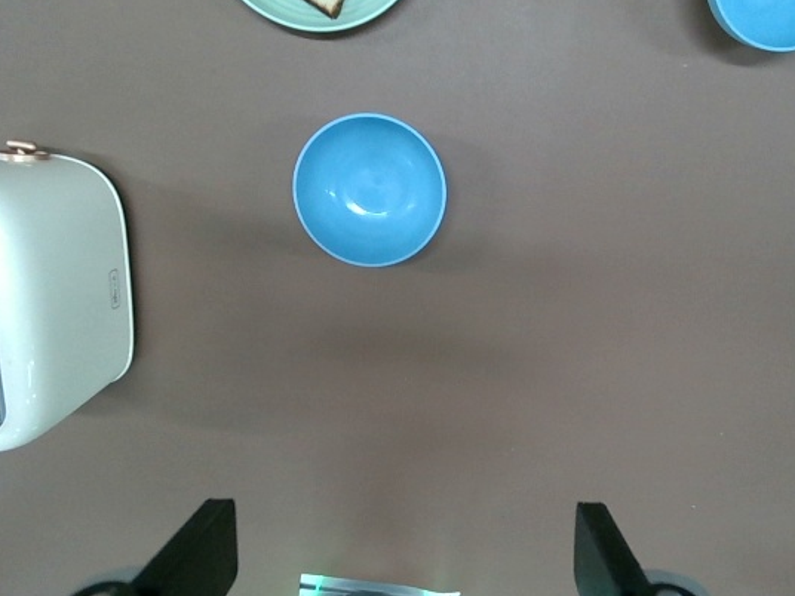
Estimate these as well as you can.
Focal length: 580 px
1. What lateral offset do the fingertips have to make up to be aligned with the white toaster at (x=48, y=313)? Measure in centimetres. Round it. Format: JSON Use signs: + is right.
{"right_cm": -30}
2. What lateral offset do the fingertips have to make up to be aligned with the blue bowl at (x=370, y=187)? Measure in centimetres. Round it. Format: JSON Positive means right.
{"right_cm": -6}
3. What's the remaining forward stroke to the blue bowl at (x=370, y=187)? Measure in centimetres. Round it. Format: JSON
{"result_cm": 40}
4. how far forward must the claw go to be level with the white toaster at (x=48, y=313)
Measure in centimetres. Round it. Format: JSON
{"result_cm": 29}
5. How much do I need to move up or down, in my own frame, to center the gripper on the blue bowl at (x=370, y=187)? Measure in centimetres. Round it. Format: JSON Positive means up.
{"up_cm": 13}
